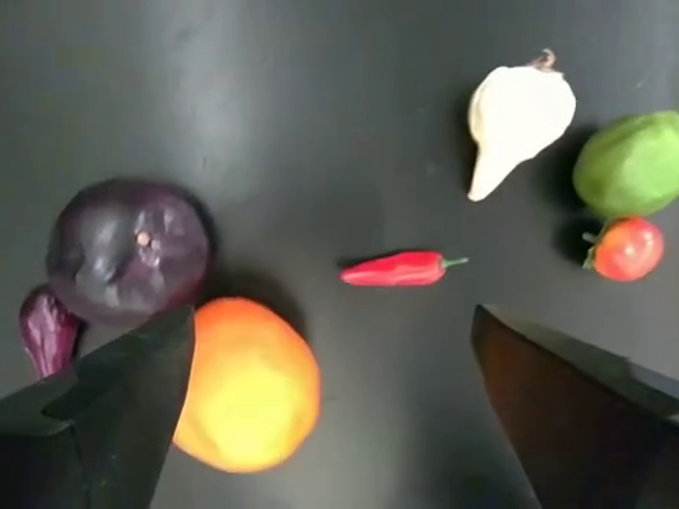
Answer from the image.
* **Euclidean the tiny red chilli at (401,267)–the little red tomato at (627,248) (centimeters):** 10.7
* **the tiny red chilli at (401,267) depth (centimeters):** 22.9
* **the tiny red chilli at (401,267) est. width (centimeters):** 1.8
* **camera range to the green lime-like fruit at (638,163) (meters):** 0.203
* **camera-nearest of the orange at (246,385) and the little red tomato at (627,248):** orange
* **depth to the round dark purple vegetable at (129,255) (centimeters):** 18.7
